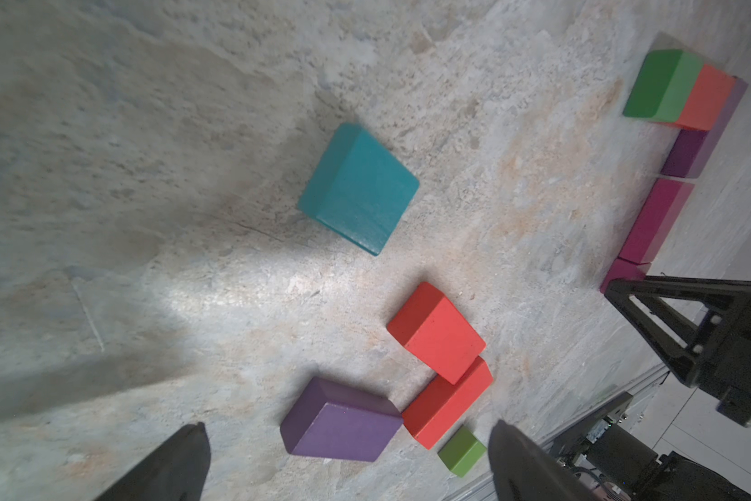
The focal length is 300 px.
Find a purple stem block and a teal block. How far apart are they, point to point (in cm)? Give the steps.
Purple stem block: pixel (691, 152), depth ≈ 21.3 cm
Teal block: pixel (358, 190), depth ≈ 9.4 cm
Offset in the image plane ≈ 24.1 cm
Depth offset = 21.3 - 9.4 = 11.9 cm
Distance = sqrt(offset in the image plane^2 + depth offset^2) = sqrt(24.1^2 + 11.9^2) = 26.9 cm
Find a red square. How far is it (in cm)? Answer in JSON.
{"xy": [704, 99], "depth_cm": 17.9}
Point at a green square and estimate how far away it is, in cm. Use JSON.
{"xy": [657, 85], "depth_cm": 15.9}
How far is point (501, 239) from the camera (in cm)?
16.5
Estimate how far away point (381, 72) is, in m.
0.098
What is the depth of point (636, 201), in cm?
22.9
